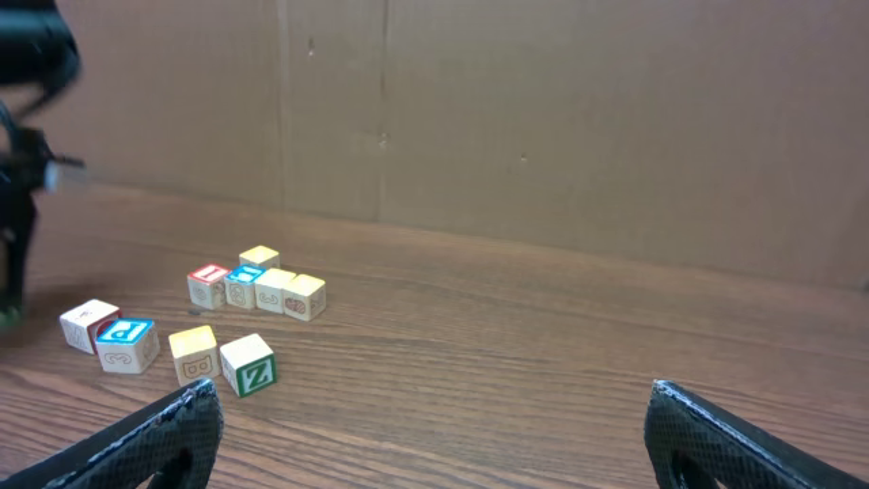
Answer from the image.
Jaw opening for the white-and-red printed wooden cube at 207,285 (centimetres)?
Roughly 3.4 centimetres
What's the camera's distance to the white-and-red printed wooden cube at 207,285 (centimetres)?
Roughly 41.5 centimetres
For the log: distance between the O-faced cube at 246,353 and the white-and-red printed wooden cube at 207,285 (centimetres)?
Roughly 12.0 centimetres
distance from camera to the O-faced cube at 246,353 (centimetres)?
Roughly 33.0 centimetres
